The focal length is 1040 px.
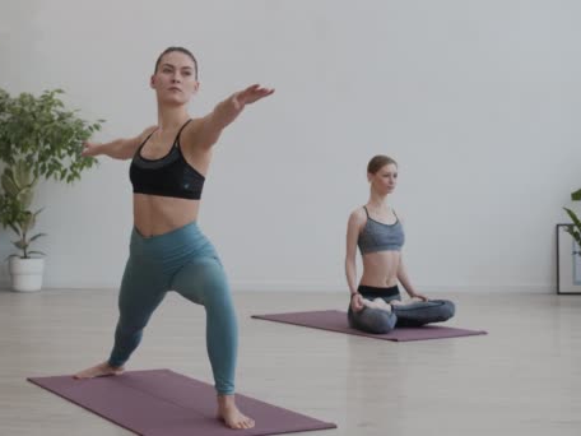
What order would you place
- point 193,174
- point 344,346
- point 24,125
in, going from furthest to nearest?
point 24,125
point 344,346
point 193,174

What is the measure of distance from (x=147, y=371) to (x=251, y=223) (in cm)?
401

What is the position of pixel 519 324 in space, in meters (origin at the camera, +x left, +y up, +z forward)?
(-1.28, -0.60, 5.83)

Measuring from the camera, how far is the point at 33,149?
7.41 metres

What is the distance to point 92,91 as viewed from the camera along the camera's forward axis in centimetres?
799

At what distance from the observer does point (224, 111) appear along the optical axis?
3.00 metres

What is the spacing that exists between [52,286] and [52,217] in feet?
1.74

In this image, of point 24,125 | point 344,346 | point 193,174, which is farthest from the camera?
point 24,125

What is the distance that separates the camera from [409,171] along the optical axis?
26.0 feet

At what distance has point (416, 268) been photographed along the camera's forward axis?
791 cm

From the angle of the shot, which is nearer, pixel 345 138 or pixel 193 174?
pixel 193 174

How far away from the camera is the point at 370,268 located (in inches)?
216

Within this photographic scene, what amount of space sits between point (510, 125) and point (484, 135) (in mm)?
207

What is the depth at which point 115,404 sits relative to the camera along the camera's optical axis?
3393 mm

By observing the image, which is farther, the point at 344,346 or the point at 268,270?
the point at 268,270

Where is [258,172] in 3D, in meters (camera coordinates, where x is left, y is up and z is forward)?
(0.25, 0.35, 7.98)

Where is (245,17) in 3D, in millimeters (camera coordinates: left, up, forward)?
(345, 1530, 7959)

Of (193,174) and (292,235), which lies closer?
(193,174)

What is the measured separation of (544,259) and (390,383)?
4.32 m

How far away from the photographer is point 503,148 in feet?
25.9

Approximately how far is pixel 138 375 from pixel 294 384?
1.96 ft

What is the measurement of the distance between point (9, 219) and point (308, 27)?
264 cm

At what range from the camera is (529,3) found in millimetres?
7896
